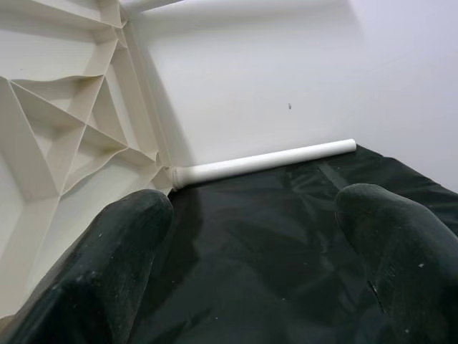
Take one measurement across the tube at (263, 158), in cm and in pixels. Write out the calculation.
True size ≈ 39.6 cm
Edge pixels: (171, 179), (353, 139)
Apparent size = √((353 − 171)² + (179 − 139)²) = 186 px
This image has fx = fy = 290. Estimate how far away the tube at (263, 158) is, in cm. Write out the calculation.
Depth = focal length × true size ÷ apparent size = 290 × 39.6 ÷ 186 = 61.7 cm
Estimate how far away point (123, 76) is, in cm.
47.5
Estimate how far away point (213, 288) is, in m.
0.282
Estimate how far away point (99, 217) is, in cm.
7.4
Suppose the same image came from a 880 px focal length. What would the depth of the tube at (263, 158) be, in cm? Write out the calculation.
Depth = focal length × true size ÷ apparent size = 880 × 39.6 ÷ 186 = 187.4 cm
